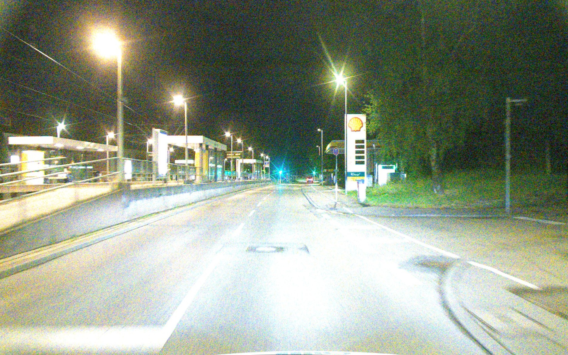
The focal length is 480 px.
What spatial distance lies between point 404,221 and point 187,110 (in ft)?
43.0

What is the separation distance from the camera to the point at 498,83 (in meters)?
25.6

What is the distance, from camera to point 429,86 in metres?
22.5

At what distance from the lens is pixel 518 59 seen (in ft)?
79.9

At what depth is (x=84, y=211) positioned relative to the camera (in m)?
11.2

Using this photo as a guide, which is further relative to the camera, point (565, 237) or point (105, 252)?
point (565, 237)

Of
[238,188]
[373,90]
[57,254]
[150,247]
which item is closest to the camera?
[57,254]

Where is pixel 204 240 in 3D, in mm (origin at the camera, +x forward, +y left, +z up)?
(11062, 1942, -1463)

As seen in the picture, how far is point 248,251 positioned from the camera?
9441 millimetres

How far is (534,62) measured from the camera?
23.6 m

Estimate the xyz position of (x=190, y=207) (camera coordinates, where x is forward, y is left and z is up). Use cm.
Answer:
(2152, 442, -142)

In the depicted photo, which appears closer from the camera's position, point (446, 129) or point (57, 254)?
point (57, 254)

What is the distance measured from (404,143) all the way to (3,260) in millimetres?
20233

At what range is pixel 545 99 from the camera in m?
22.9

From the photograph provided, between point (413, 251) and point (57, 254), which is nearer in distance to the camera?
point (57, 254)

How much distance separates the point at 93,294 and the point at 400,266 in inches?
186

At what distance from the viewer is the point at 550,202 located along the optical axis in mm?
20110

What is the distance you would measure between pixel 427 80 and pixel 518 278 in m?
15.1

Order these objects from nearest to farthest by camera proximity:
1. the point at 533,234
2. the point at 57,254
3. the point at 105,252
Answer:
the point at 57,254, the point at 105,252, the point at 533,234

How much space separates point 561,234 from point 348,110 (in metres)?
23.2

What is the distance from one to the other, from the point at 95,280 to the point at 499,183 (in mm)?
19604

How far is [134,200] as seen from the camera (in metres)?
15.1

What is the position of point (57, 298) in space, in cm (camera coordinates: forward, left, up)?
(576, 279, -142)
